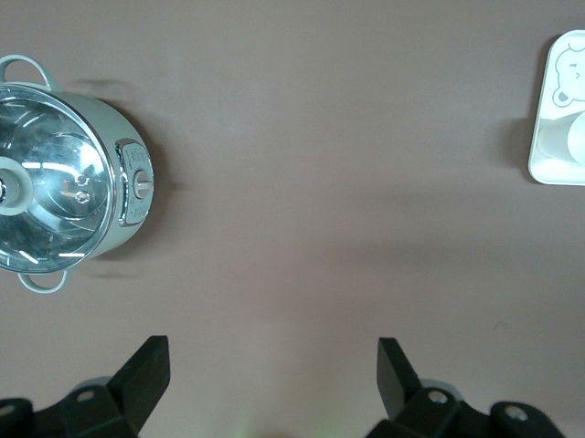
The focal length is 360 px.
The tray located at (559, 99) appears at a camera distance of 52.7 cm.
The straight-line distance between the spot at pixel (202, 372) and the tray located at (559, 99) is 73.9 cm.
In this image, the spot at pixel (202, 372) is behind the spot at pixel (222, 55) by roughly 11.0 cm.
The spot at pixel (442, 197) sits 56.7 cm from the camera.
Of the two, the spot at pixel (467, 120) and the spot at pixel (248, 373), the one nearest the camera is the spot at pixel (467, 120).
The estimated distance from the spot at pixel (442, 197) to the spot at pixel (222, 55) is 40.9 cm.
The distance between the lens and the spot at pixel (190, 213) is 58.5 cm.
Relative to the camera, the spot at pixel (463, 248) sits at a depth of 58.3 cm.
